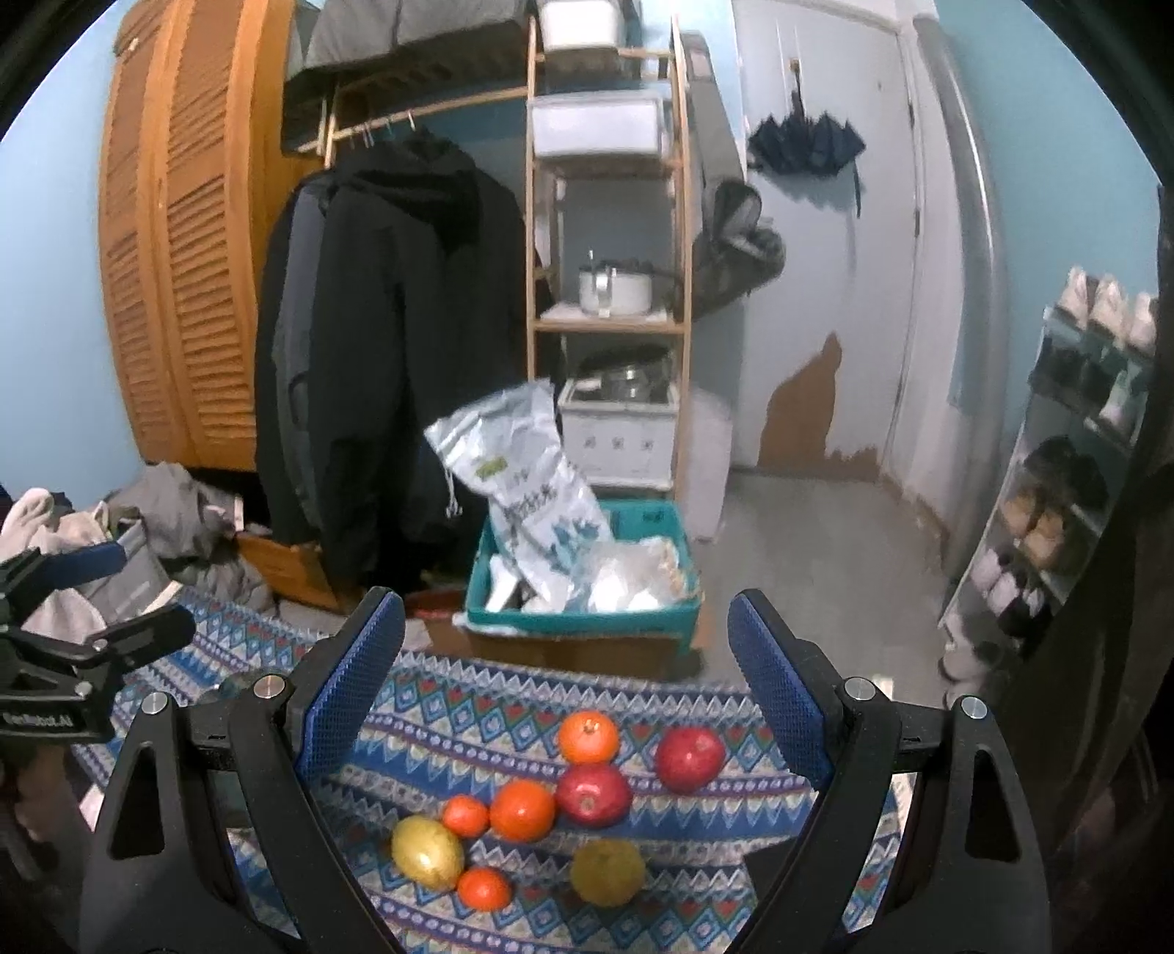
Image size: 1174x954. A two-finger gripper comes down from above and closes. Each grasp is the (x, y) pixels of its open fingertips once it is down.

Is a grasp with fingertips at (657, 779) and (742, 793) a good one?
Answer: No

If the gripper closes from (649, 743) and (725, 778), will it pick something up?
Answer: Yes

